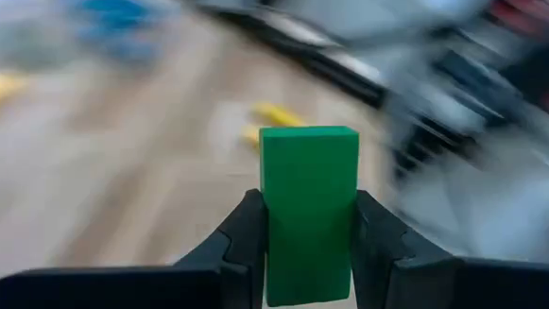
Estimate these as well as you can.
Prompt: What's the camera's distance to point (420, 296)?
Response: 58 millimetres

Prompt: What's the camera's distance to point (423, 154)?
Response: 757 millimetres

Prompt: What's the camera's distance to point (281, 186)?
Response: 91 millimetres

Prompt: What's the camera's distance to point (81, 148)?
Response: 338 millimetres

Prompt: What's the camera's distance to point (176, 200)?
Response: 356 millimetres

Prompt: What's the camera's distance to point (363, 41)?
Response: 653 millimetres

